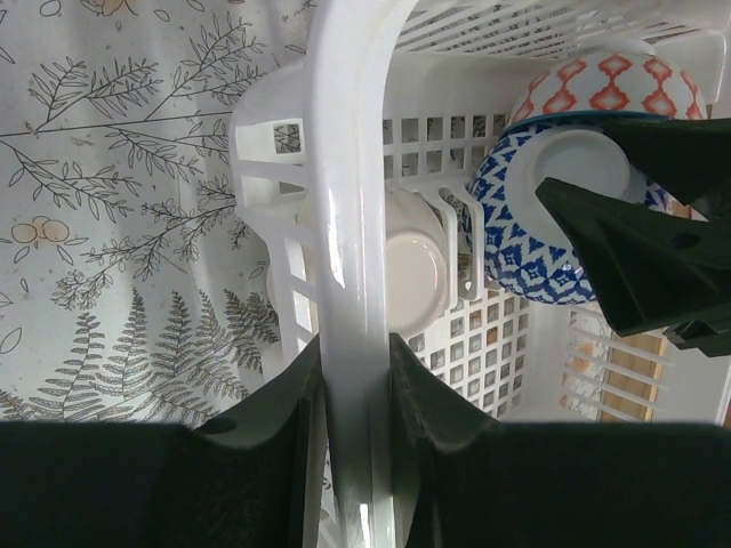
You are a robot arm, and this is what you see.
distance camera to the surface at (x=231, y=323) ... 9.4 inches
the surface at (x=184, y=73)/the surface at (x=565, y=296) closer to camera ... the surface at (x=184, y=73)
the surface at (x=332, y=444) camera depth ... 4.4 inches
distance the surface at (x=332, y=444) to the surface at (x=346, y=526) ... 1.0 inches
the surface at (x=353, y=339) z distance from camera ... 4.1 inches
